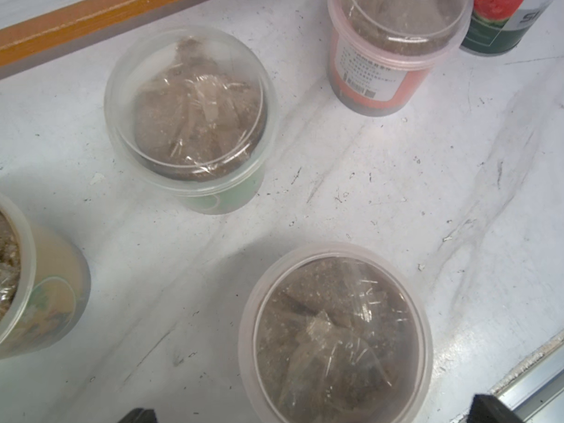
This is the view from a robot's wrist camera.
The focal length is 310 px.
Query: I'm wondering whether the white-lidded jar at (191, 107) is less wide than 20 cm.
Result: yes
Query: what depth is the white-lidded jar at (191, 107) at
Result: Around 13.7 cm.
